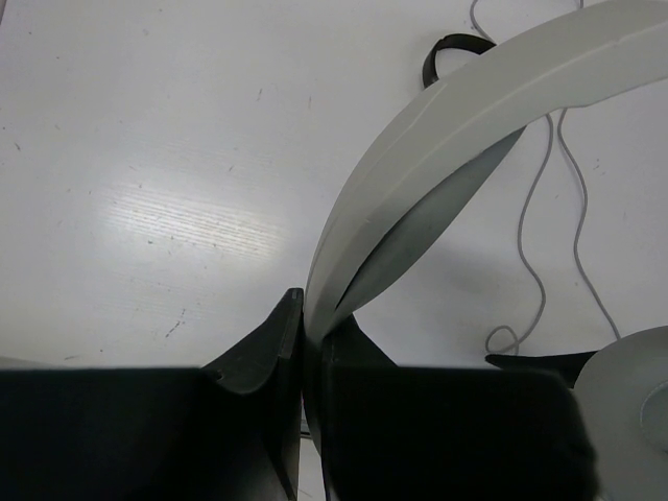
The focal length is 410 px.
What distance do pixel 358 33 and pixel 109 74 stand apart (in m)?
0.32

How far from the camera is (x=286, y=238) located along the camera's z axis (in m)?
0.52

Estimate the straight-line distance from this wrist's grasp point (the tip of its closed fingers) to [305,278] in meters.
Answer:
0.38

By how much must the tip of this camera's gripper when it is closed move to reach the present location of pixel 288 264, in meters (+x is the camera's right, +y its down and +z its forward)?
(-0.052, -0.004, 0.373)

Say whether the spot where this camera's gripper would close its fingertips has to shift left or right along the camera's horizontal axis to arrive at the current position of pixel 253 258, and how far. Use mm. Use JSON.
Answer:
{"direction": "left", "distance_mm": 95}

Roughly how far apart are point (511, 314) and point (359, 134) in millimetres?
328

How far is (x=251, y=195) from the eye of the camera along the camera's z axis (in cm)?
51.7

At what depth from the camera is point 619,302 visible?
60.6 cm

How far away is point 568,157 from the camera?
0.60 metres

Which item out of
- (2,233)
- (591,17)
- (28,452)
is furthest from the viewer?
(2,233)

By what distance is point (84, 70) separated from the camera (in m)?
0.48

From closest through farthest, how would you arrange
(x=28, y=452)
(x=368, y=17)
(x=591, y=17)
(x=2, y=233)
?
(x=28, y=452) < (x=591, y=17) < (x=2, y=233) < (x=368, y=17)

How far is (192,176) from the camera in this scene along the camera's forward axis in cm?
50.4

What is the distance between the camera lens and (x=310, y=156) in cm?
53.1

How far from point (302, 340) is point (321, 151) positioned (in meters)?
0.46

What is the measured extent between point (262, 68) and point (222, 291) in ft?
0.95

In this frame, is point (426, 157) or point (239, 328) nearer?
point (426, 157)

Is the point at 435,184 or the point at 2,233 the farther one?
the point at 2,233

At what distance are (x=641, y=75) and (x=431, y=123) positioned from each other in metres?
0.04

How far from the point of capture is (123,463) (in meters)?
0.03

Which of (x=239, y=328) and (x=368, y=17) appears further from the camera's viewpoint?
(x=368, y=17)

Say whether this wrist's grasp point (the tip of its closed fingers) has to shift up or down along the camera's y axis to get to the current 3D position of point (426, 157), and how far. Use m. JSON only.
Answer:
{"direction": "up", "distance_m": 0.036}

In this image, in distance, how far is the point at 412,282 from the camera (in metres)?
0.55

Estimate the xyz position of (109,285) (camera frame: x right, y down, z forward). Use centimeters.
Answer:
(-26.7, 3.7, 48.4)

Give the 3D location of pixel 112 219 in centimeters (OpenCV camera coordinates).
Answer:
(-26.5, -4.1, 48.6)

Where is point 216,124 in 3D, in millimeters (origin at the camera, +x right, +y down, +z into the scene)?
(-147, -162, 511)

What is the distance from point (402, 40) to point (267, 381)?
593 millimetres
